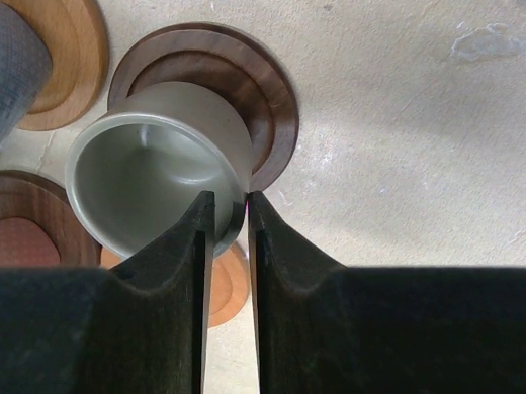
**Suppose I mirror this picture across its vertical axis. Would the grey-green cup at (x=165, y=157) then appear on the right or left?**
right

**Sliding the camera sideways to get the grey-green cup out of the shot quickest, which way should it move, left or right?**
right

